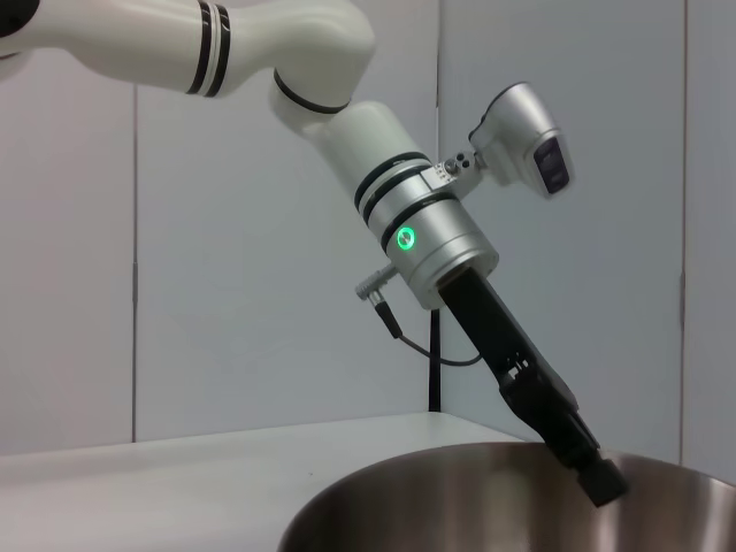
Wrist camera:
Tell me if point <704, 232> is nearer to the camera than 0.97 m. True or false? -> true
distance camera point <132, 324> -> I'd estimate 0.815 m.
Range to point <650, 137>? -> Maybe 0.675 m.
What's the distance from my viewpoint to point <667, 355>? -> I'd estimate 0.663 m.
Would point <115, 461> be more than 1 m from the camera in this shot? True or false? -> false
